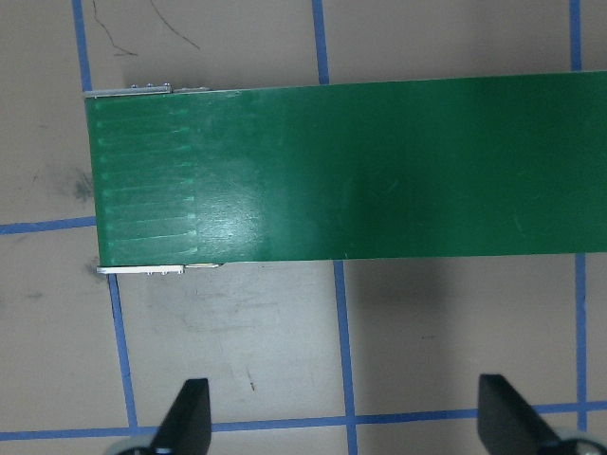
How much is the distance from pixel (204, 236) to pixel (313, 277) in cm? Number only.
12.6
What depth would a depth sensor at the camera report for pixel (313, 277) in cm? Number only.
46.1
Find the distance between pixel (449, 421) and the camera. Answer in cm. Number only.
47.0
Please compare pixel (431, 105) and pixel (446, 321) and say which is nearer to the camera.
pixel (431, 105)
